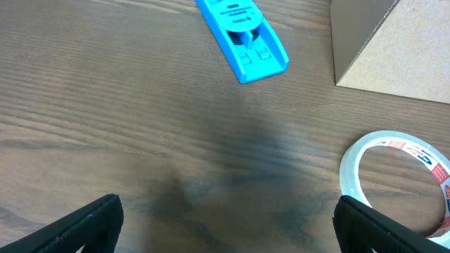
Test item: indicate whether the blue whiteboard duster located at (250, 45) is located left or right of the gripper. right
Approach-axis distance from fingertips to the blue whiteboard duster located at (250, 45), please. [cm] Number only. 17.8
